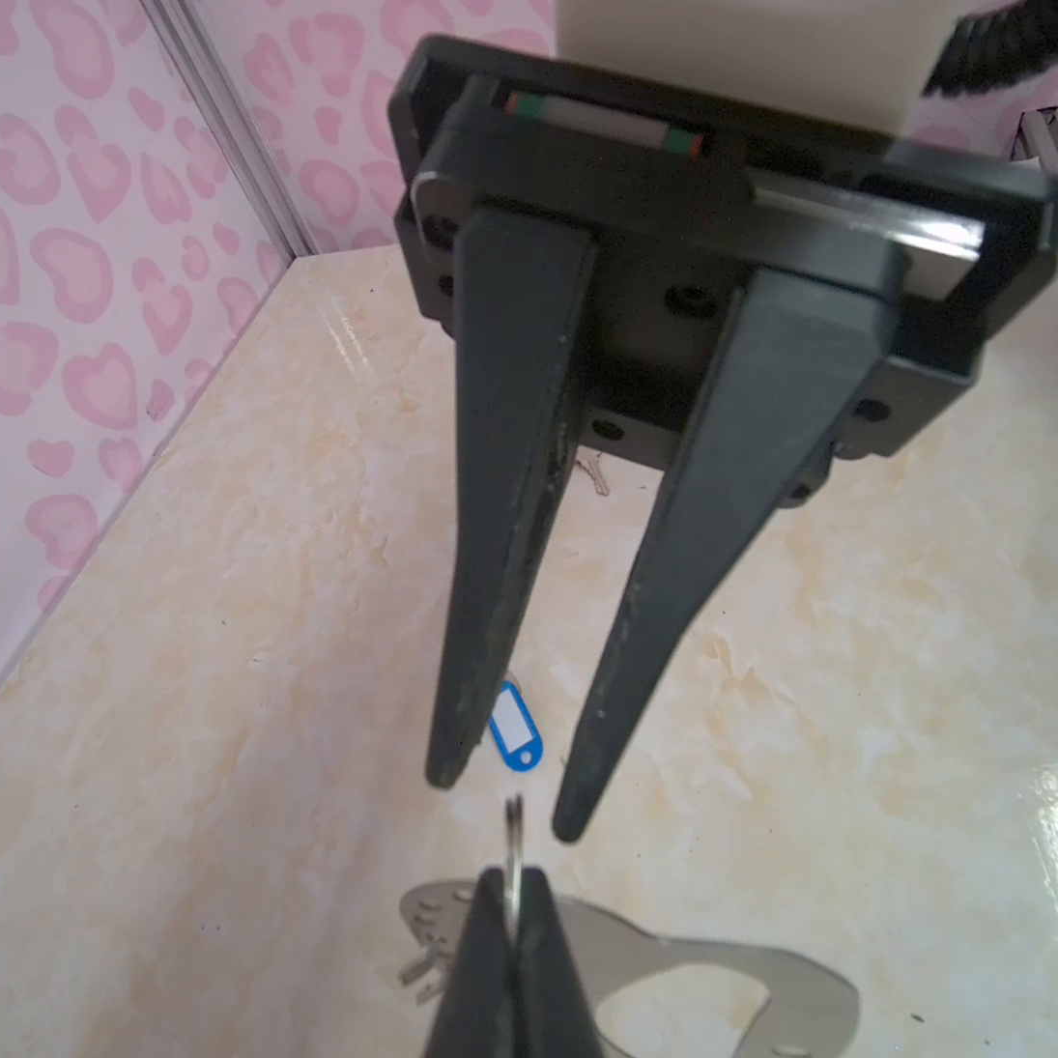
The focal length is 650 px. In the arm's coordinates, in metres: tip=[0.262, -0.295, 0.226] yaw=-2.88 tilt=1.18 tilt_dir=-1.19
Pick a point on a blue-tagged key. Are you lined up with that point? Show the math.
Blue-tagged key: pixel (516, 736)
Where the gripper would land if lowered vertically: (659, 1037)
Offset right in the image ≈ -0.055 m
Offset up in the image ≈ 0.122 m
Image right, in the arm's axes = (cos(yaw), sin(yaw)) = (cos(-2.88), sin(-2.88)) = (-0.966, -0.259)
Image up, in the arm's axes = (-sin(yaw), cos(yaw)) = (0.259, -0.966)
Move = offset right * image right + offset up * image up = -0.055 * (-0.966, -0.259) + 0.122 * (0.259, -0.966) = (0.085, -0.104) m
New position = tip + move = (0.262, -0.295) + (0.085, -0.104) = (0.347, -0.399) m
Distance to move = sqrt(0.085^2 + (-0.104)^2) = 0.134 m
Lined up (within 0.02 m)? 0.134 >= 0.02, so no
